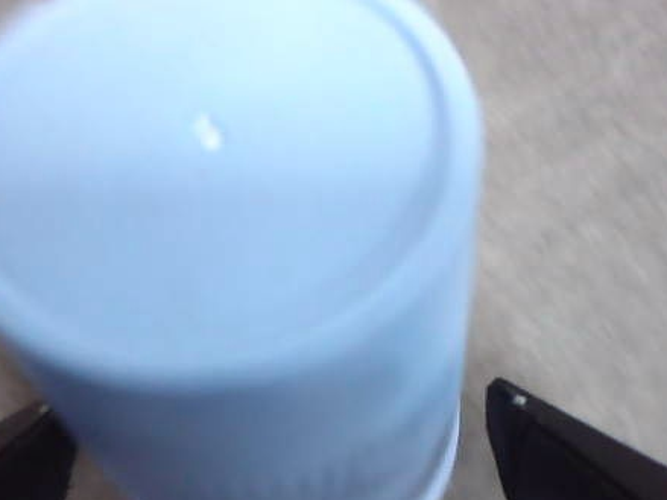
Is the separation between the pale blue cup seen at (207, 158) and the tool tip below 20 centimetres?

yes

